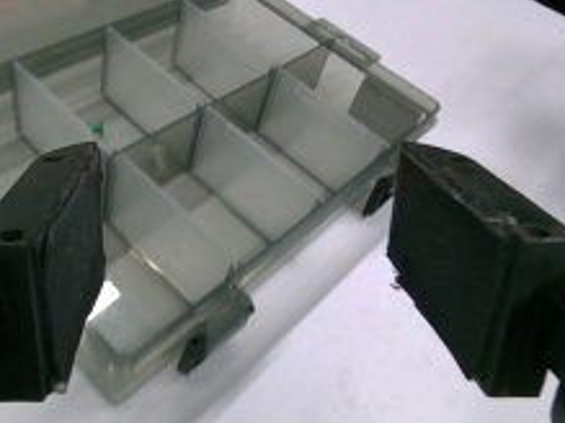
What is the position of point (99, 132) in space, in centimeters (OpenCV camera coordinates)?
(-8.7, -3.7, 25.6)

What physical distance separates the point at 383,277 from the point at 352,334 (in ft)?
0.11

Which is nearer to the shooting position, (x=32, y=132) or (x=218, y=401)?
(x=218, y=401)

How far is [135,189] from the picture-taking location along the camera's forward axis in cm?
19.9

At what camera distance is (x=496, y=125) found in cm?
35.4

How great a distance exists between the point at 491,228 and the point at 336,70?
22.7 centimetres

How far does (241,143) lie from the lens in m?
0.22

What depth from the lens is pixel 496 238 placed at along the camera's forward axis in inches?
3.17

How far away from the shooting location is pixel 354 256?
25.6 cm

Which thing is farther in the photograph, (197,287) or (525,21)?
(525,21)

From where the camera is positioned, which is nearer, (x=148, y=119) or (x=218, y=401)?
(x=218, y=401)

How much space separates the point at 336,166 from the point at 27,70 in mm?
141

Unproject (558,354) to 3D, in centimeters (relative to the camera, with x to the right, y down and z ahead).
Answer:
(3.7, 1.9, 8.1)

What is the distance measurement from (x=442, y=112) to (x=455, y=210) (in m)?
0.27

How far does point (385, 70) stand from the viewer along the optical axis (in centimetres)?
28.3

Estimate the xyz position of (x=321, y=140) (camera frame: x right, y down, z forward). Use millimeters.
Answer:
(17, -33, 261)

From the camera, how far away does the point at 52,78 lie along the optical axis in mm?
243

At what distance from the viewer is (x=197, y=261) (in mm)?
195

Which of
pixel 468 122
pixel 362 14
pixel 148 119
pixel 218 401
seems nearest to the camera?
pixel 218 401

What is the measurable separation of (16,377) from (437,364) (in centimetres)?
18.9

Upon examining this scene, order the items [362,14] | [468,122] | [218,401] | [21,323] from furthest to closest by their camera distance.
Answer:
[362,14]
[468,122]
[218,401]
[21,323]

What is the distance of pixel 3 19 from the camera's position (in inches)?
11.04

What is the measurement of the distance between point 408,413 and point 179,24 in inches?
8.21
